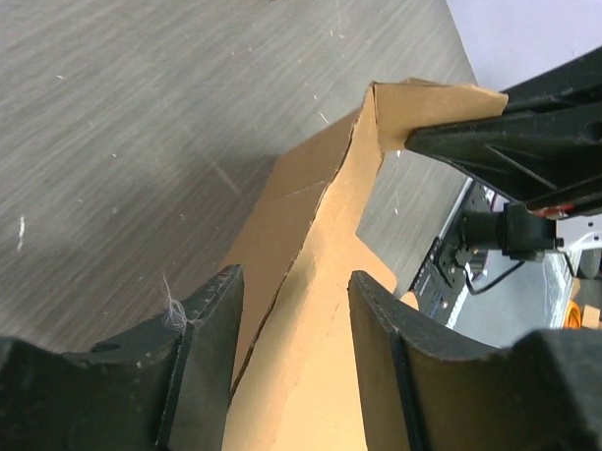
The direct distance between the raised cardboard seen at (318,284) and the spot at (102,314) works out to 20 cm.
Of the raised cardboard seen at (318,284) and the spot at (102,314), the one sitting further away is the spot at (102,314).
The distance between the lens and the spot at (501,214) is 58 cm.
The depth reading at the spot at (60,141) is 27 cm.
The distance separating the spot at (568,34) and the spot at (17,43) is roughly 77 cm.
